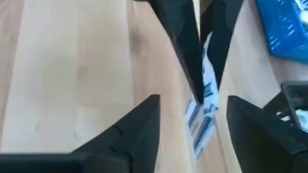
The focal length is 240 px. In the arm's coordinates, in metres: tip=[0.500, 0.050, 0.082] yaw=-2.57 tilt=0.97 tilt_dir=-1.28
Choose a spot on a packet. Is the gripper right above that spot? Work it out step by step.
Packet: pixel (206, 105)
Going straight down, the gripper lands at: (140, 146)
Error right in the picture ≈ 0.010 m
Error up in the picture ≈ 0.003 m
Picture right, in the arm's axes = (cos(yaw), sin(yaw)) = (cos(-2.57), sin(-2.57)) = (-0.841, -0.541)
Picture up, in the arm's axes = (-sin(yaw), cos(yaw)) = (0.541, -0.841)
Move = error right · picture right + error up · picture up = 0.010 · (-0.841, -0.541) + 0.003 · (0.541, -0.841) = (-0.007, -0.008) m
New position = tip + move = (0.500, 0.050) + (-0.007, -0.008) = (0.493, 0.042) m
Length of the move = √((-0.007)² + (-0.008)²) = 0.011 m
Lined up (within 0.02 m)? 0.011 < 0.02, so yes
